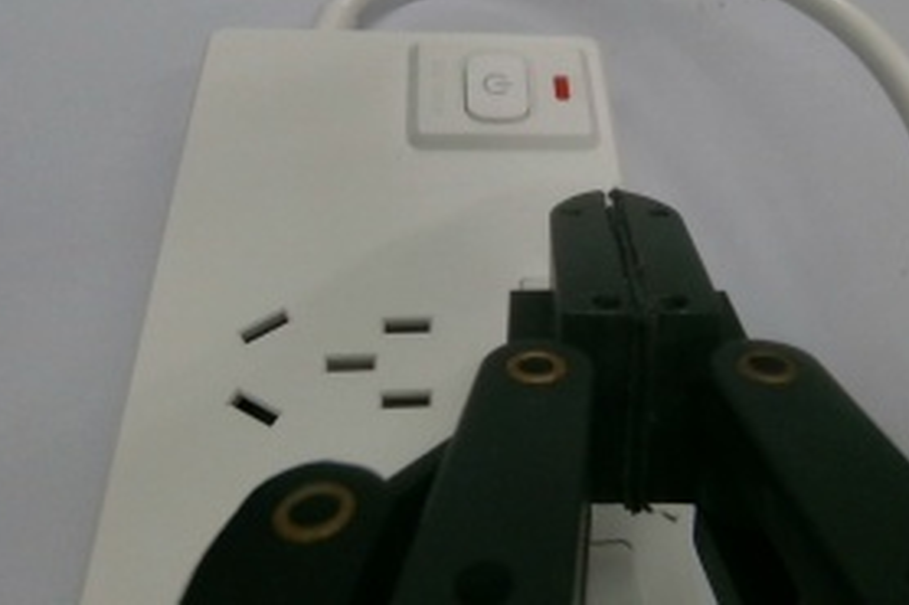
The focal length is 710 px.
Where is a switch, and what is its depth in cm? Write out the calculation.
Pixel: (495, 73)
Edges: (465, 88), (528, 88)
Span in the image = 528 - 465 = 63 px
True span ≈ 1.3 cm
Distance = focal length * true span / span in the image = 710 * 1.3 / 63 = 14.7 cm
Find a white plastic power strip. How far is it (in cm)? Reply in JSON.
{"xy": [390, 152], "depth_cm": 13.7}
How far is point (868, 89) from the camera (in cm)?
19.6
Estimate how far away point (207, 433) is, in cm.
10.7
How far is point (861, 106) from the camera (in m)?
0.193
